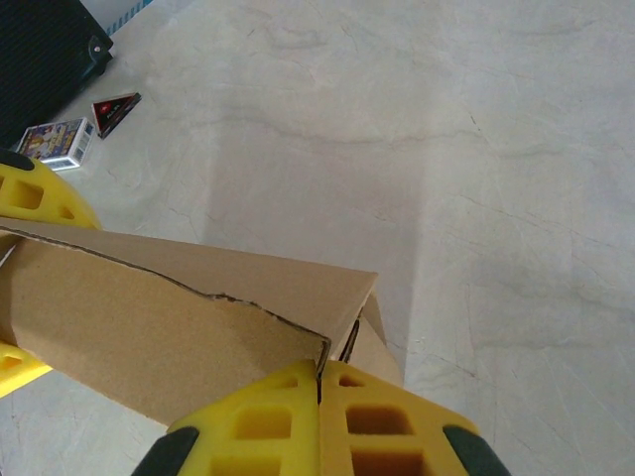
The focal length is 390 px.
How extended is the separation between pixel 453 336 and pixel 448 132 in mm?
168

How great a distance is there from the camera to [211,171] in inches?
14.71

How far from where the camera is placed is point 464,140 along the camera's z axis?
0.311 metres

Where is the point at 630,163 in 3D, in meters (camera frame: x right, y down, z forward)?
(0.218, -0.052, 0.266)

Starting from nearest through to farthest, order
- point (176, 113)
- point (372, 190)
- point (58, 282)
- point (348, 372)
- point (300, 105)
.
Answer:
1. point (348, 372)
2. point (58, 282)
3. point (372, 190)
4. point (300, 105)
5. point (176, 113)

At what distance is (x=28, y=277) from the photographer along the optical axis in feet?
0.483

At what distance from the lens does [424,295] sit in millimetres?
264

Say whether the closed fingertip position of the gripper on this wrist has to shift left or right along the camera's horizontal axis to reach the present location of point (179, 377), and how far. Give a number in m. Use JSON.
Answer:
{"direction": "left", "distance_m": 0.044}

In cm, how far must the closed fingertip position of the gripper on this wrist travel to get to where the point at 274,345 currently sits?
2.6

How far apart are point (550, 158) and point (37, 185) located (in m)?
0.314

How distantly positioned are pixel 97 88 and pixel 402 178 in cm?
42.5

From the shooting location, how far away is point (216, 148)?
0.387 meters

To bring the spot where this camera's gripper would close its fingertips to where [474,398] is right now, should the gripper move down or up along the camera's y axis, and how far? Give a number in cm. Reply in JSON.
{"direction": "down", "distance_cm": 5.9}

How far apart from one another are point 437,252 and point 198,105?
0.995ft

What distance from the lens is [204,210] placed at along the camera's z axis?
35.3 cm

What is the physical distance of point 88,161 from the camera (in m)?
0.435

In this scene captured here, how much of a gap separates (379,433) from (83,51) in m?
0.568

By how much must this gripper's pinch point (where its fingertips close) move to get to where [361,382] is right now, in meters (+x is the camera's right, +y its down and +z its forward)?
(0.008, -0.006, -0.013)

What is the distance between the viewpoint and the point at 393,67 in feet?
1.213

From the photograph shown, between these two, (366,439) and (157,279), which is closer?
(366,439)

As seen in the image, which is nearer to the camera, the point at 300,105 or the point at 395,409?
the point at 395,409

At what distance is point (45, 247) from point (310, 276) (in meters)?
0.108

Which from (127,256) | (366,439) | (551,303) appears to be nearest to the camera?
(366,439)

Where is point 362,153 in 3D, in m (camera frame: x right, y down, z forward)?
(0.042, -0.074, 0.334)

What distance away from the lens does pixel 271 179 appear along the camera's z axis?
1.142ft

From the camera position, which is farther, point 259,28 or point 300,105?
point 259,28

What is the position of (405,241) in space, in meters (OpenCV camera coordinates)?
(0.068, 0.002, 0.286)
